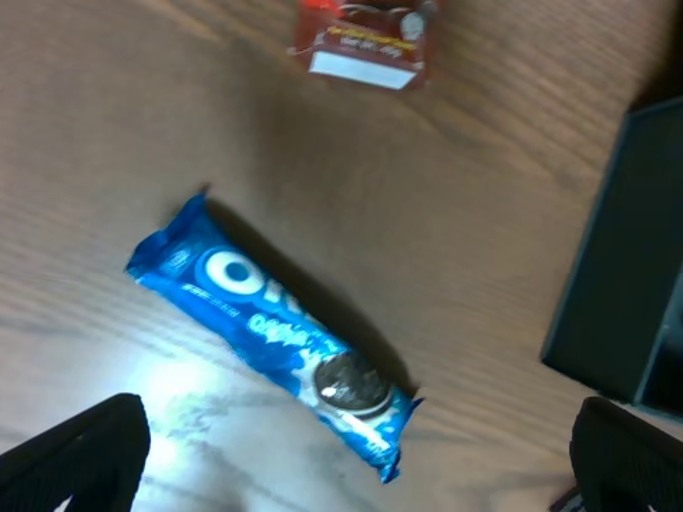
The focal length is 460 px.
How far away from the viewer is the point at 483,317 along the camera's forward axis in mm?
301

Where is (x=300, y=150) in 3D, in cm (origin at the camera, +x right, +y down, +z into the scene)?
(-2.4, -6.2, 27.4)

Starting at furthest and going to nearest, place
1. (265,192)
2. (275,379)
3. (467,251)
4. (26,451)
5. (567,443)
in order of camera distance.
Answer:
(567,443), (467,251), (265,192), (275,379), (26,451)

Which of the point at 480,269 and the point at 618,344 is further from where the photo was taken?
the point at 480,269

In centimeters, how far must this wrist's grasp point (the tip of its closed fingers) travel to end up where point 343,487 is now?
22.9

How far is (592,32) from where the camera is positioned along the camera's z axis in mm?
300

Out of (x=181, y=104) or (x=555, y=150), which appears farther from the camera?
(x=555, y=150)

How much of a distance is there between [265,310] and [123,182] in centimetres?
10.9

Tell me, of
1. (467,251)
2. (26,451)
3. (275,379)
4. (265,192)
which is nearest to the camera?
(26,451)

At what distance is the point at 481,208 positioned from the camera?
0.969ft

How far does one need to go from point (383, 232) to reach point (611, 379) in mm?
153

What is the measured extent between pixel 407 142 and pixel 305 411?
177 millimetres

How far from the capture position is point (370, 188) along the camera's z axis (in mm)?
282

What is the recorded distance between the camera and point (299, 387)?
248mm

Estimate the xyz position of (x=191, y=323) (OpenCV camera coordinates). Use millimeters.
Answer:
(-87, 39, 270)

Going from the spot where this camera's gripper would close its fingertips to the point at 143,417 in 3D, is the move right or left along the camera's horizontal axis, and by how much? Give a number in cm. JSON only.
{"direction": "left", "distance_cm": 4.3}

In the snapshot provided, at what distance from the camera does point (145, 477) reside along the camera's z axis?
0.27 meters

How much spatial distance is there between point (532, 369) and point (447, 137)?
166mm

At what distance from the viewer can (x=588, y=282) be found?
292 mm

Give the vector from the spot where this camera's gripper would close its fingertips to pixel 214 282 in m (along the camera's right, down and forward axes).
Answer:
(-0.065, -0.021, 0.136)

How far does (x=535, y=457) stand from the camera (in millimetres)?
315

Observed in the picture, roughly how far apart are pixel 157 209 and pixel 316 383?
0.13 meters

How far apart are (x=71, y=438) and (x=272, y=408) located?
218mm

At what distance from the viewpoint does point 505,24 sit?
28.9 centimetres

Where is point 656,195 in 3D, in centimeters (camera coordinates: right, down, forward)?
(18.5, -3.6, 26.3)

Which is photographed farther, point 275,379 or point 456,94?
point 456,94

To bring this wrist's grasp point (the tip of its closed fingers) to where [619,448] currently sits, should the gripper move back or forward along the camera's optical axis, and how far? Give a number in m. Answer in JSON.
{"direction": "back", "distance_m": 0.019}
